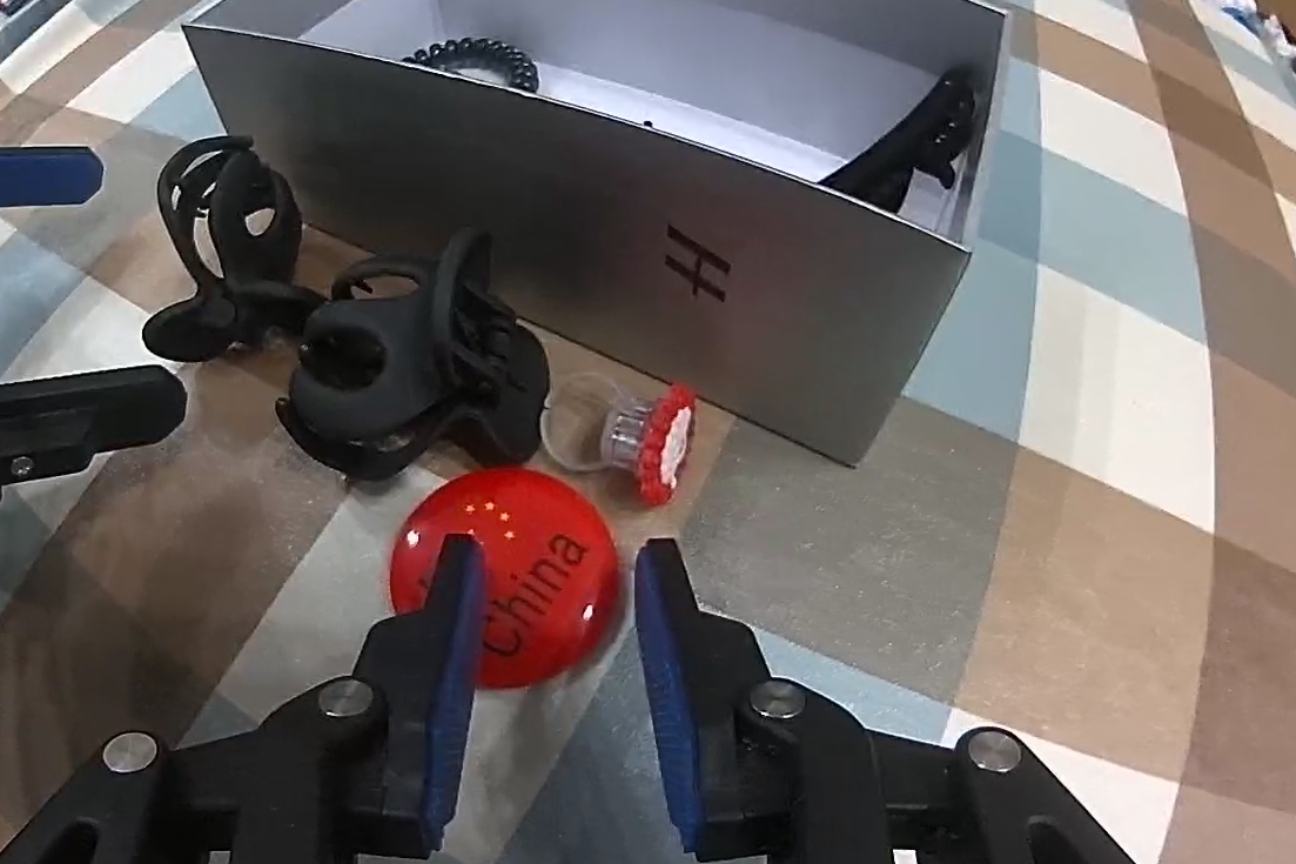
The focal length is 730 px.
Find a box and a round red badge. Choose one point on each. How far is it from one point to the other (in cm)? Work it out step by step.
Box: at (601, 212), depth ≈ 12.5 cm
Round red badge: at (528, 613), depth ≈ 12.3 cm
Difference in the image plane ≈ 7.2 cm
Depth difference = 12.5 − 12.3 = 0.2 cm
Distance = √(difference in the image plane² + depth difference²) = √(7.2² + 0.2²) = 7.2 cm
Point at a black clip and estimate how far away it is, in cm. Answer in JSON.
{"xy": [915, 141], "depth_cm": 14.6}
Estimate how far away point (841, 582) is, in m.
0.128
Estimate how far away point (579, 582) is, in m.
0.125
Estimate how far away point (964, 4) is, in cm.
13.6
